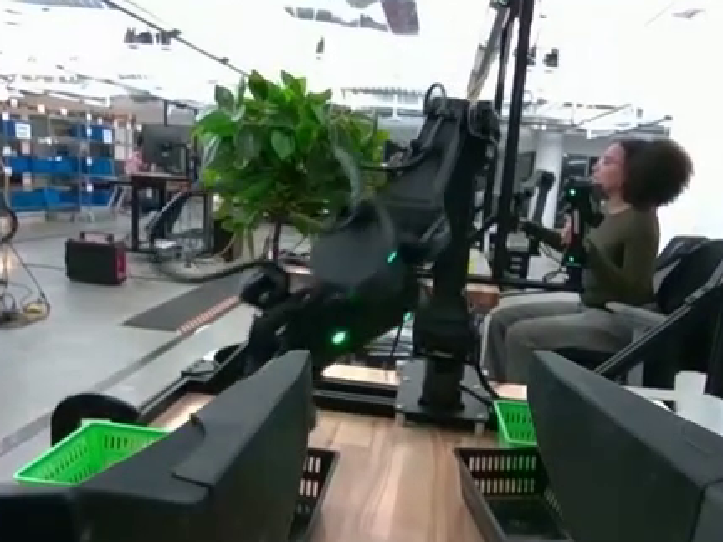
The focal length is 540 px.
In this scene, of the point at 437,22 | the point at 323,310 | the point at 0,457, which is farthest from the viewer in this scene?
the point at 437,22

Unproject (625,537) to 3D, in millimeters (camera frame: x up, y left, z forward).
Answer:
(-36, -36, 71)

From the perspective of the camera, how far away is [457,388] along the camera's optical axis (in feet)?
2.434

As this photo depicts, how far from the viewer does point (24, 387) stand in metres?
2.642

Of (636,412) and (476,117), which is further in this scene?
(476,117)

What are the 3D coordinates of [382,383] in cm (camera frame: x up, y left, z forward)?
(-17.2, -3.3, 82.2)

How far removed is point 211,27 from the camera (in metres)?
4.984

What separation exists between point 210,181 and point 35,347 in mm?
3155

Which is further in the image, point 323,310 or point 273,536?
point 323,310

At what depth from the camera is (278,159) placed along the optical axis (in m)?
0.554

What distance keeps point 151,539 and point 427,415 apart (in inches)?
27.97

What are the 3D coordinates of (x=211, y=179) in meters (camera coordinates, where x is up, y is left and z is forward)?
(0.097, 0.159, 0.585)

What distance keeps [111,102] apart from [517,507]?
18.980 ft

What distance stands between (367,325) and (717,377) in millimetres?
509

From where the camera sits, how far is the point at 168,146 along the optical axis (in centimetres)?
523.6

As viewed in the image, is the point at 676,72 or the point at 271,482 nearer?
the point at 271,482

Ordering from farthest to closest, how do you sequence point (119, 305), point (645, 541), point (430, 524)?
point (119, 305) > point (430, 524) > point (645, 541)

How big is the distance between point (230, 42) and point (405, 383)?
16.223ft

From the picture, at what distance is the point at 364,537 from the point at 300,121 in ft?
1.336

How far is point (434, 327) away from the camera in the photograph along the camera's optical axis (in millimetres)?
717

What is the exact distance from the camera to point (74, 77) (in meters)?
5.182

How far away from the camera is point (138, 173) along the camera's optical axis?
5182 millimetres

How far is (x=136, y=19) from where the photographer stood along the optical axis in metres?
4.956
